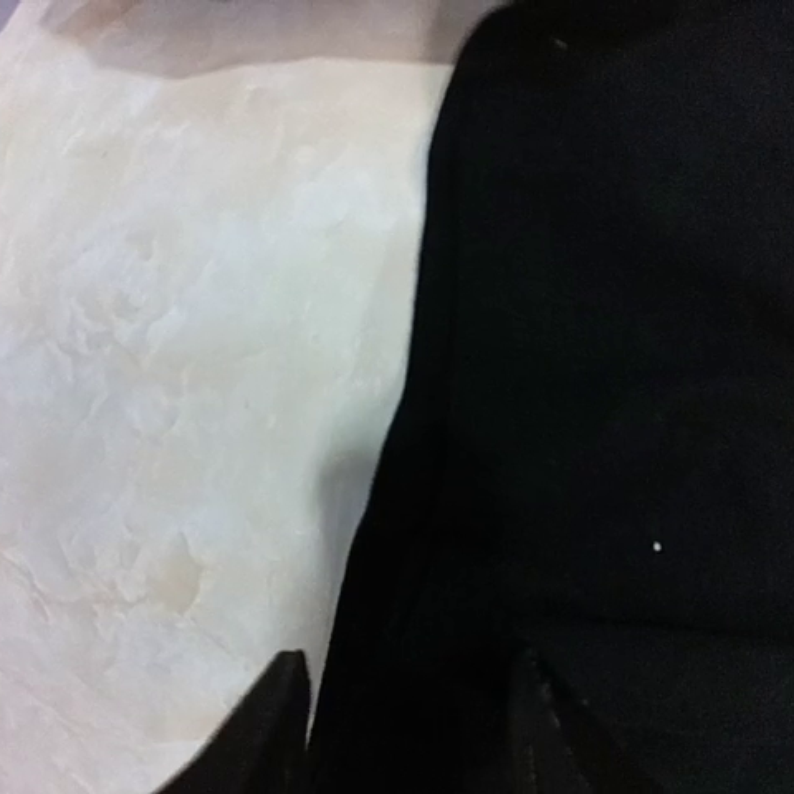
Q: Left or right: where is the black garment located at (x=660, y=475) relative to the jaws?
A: right
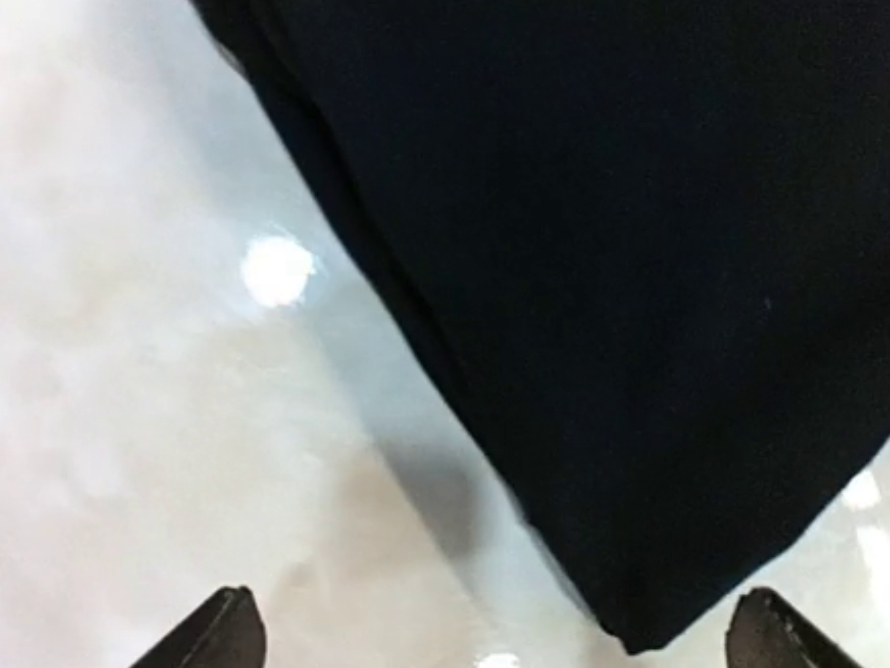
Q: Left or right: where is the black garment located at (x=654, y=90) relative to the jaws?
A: right
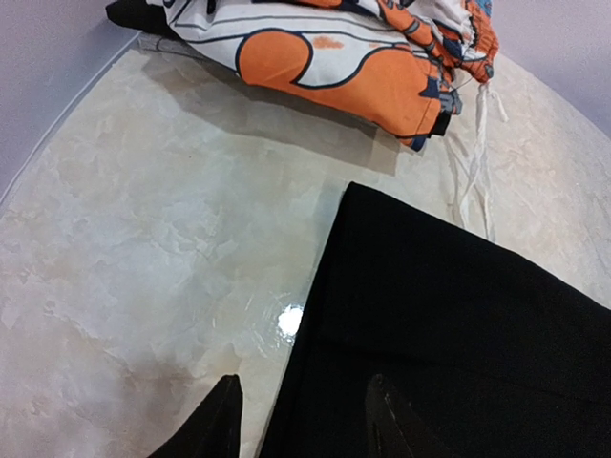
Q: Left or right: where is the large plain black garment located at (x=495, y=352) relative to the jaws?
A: right
